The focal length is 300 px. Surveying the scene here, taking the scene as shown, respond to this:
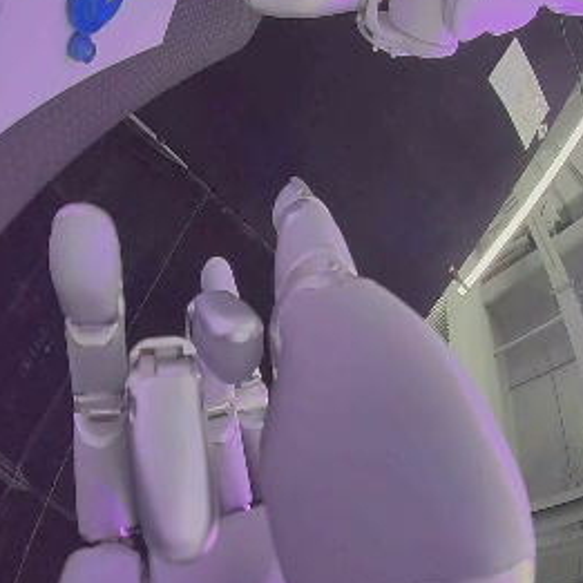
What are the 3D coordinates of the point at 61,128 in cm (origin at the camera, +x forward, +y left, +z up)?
(24.9, 24.1, 14.2)

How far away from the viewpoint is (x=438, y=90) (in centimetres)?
95.4

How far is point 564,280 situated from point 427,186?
1.90 meters

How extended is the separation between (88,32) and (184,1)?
0.598 ft

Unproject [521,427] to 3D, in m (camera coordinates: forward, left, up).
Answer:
(2.214, -2.183, -0.999)

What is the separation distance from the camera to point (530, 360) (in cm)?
240.2

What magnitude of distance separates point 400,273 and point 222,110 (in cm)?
84.2

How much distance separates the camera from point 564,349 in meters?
2.12

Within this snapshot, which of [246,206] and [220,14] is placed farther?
[246,206]

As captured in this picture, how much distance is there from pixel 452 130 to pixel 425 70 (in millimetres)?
211

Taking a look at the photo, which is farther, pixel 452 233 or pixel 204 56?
pixel 452 233

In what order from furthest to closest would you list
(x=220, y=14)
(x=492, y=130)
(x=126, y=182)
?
(x=492, y=130) → (x=126, y=182) → (x=220, y=14)

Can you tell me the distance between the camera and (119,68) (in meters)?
0.29

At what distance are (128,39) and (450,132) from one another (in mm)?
1106

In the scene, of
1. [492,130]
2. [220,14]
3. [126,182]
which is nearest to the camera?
[220,14]

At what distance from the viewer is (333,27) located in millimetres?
871

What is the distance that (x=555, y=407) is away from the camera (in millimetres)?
2004

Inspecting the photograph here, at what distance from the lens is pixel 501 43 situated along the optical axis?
87.2 centimetres

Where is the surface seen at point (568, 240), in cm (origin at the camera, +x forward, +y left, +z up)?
(231.3, -286.1, 49.9)

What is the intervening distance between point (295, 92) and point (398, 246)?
1.997 ft

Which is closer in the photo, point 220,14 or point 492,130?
point 220,14

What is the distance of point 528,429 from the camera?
2149 millimetres

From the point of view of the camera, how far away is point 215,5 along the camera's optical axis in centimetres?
40.3
